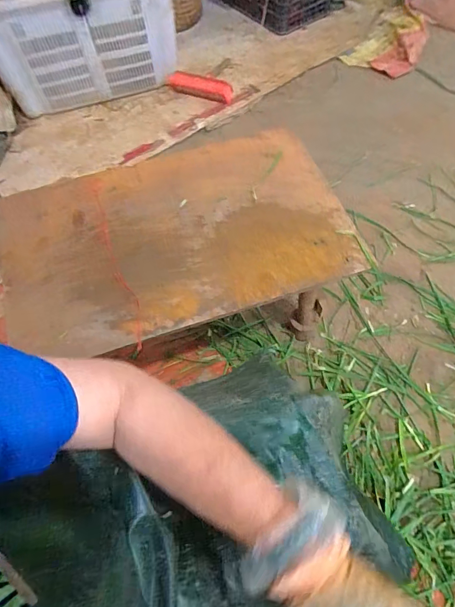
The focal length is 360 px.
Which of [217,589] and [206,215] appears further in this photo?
[206,215]

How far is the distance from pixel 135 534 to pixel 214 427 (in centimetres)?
15.0

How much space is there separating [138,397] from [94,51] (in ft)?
4.592

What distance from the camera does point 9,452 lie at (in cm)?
23.6

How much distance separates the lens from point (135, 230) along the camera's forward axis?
691mm

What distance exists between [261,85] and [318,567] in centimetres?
164.1

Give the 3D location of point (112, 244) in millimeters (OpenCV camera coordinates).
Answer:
(-209, -105, 684)

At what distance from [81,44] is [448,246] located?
133.1 cm

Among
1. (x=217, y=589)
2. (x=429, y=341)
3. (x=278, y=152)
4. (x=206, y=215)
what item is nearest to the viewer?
(x=217, y=589)

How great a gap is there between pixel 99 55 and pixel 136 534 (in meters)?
1.468

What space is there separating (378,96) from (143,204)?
1186 mm

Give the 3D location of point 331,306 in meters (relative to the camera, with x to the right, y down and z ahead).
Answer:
(0.283, 0.010, 0.969)

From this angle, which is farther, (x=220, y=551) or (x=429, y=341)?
(x=429, y=341)

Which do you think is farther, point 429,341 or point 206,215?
point 429,341

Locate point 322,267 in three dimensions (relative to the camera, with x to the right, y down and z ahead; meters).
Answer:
(0.168, -0.061, 0.630)

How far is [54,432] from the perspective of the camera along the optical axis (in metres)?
0.252

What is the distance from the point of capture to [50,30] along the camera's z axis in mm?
1192

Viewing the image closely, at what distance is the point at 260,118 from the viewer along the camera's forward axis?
139.3 cm

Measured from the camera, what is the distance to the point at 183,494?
27.4 centimetres

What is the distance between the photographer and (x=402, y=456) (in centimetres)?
77.0

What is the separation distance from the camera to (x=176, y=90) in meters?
1.434

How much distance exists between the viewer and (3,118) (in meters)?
1.304

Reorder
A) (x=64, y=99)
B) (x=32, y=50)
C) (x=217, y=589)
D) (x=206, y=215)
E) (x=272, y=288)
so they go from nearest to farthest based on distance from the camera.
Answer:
1. (x=217, y=589)
2. (x=272, y=288)
3. (x=206, y=215)
4. (x=32, y=50)
5. (x=64, y=99)
